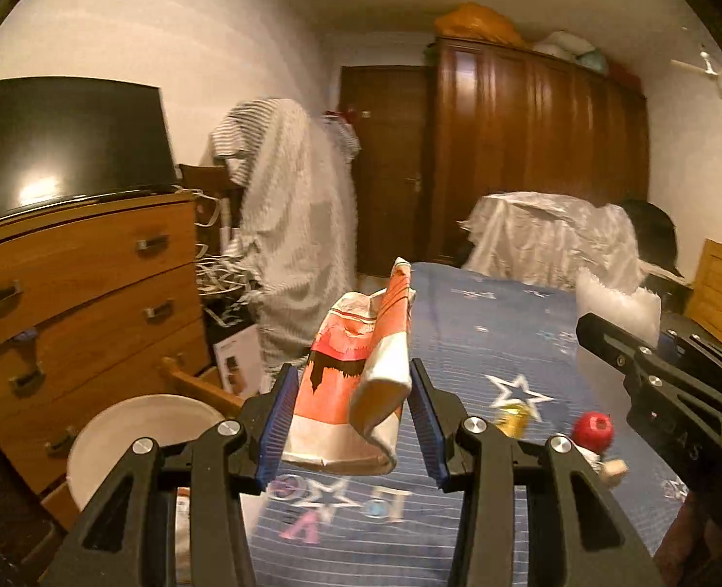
When the spot at pixel (x=450, y=357) and the bed at (x=496, y=327) are compared by distance to the camera, the closer is the spot at pixel (x=450, y=357).
When the dark wardrobe at (x=535, y=137) and the white bin at (x=133, y=419) are compared by distance to the camera, the closer is the white bin.
When the red ball at (x=592, y=427) and the spot at pixel (x=146, y=218) are compared by distance to the camera, the closer is the red ball at (x=592, y=427).
